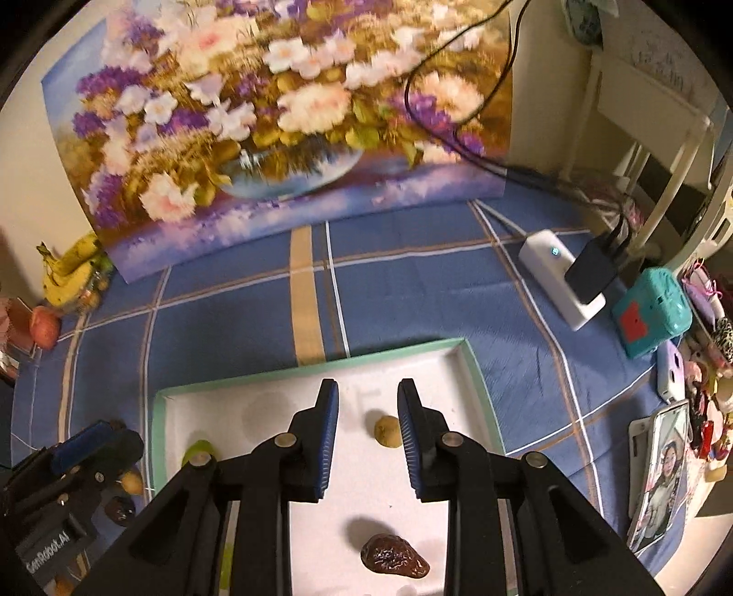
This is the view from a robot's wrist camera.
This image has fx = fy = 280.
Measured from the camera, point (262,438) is 8.6 inches away.
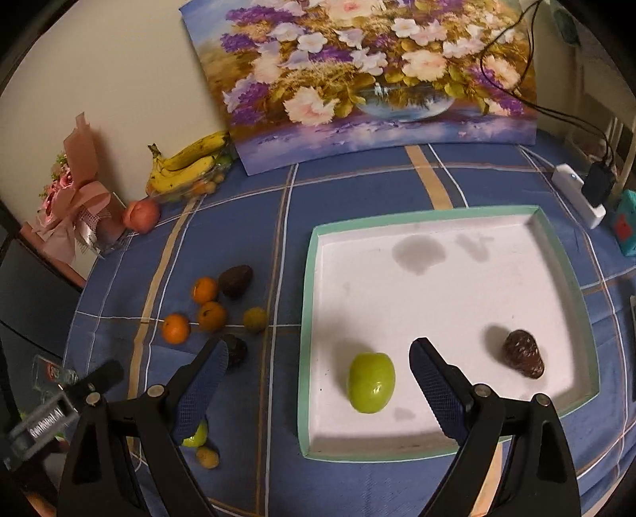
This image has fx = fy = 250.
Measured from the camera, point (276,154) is 15.7 inches away.
